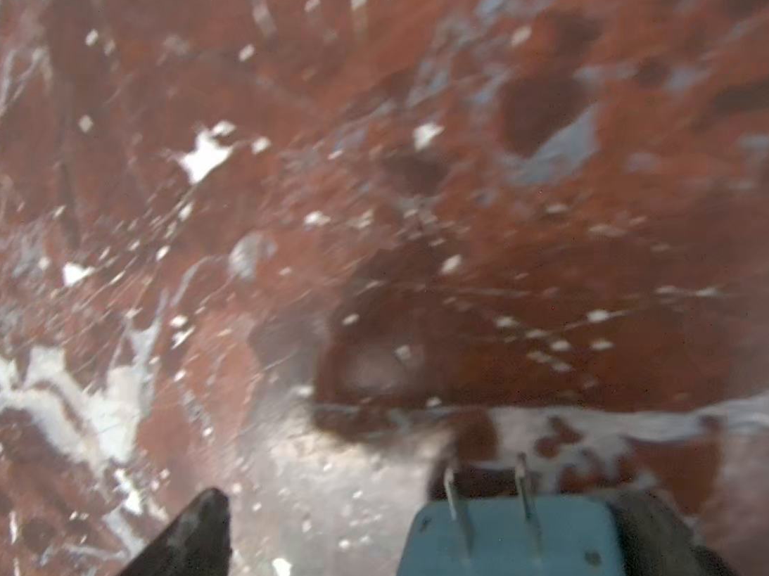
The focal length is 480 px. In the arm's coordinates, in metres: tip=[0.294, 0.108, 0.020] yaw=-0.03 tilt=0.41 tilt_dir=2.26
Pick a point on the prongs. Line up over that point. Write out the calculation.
Prongs: at (528, 508)
Going straight down, the gripper lands at: (419, 495)
Error right in the image ≈ 0.022 m
Error up in the image ≈ 0.001 m
Image right, in the arm's axes = (cos(yaw), sin(yaw)) = (cos(-0.03), sin(-0.03)) = (1.000, -0.030)
Image up, in the arm's axes = (-sin(yaw), cos(yaw)) = (0.030, 1.000)
Move = error right * image right + error up * image up = 0.022 * (1.000, -0.030) + 0.001 * (0.030, 1.000) = (0.022, 0.000) m
Target = tip + move = (0.294, 0.108) + (0.022, 0.000) = (0.316, 0.108) m
Length of the move = sqrt(0.022^2 + 0.000^2) = 0.022 m
Lined up already (within 0.02 m)? 0.022 >= 0.02, so no
